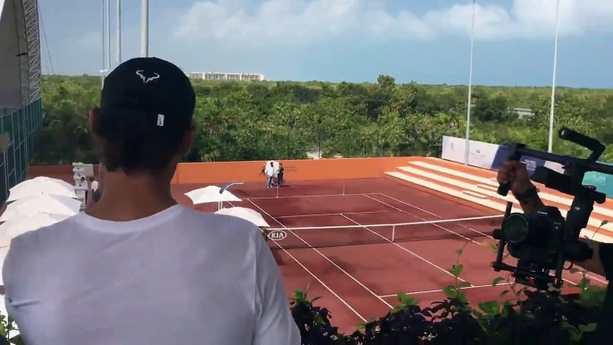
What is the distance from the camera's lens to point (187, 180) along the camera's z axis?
1008 inches

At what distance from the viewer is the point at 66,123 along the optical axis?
94.1ft

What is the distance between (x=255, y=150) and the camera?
30.9m

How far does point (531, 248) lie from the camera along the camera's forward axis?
2416mm

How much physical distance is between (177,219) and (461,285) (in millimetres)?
2189

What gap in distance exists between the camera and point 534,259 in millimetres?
2428

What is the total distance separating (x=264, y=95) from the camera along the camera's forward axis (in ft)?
145

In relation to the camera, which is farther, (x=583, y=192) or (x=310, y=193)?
(x=310, y=193)

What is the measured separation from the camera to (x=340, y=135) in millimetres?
33281

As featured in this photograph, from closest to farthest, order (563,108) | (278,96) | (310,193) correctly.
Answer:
(310,193)
(563,108)
(278,96)

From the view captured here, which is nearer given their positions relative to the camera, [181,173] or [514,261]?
[514,261]

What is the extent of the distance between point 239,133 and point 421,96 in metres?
18.7

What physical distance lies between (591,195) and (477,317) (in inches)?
34.7

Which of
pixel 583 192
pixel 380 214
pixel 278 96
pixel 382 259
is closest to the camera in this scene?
pixel 583 192

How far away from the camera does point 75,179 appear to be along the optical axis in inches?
736

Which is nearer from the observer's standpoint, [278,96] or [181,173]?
[181,173]

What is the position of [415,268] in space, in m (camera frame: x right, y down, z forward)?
(2.39, 2.11, 13.81)

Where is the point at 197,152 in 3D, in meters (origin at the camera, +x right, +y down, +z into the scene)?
(-5.15, -0.95, 29.81)

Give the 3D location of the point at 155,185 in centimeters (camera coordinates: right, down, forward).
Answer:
(-31, 3, 128)

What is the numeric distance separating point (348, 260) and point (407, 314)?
11546 millimetres

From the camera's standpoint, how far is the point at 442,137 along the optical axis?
3180 centimetres

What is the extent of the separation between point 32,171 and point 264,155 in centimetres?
1110

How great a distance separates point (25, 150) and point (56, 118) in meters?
10.3
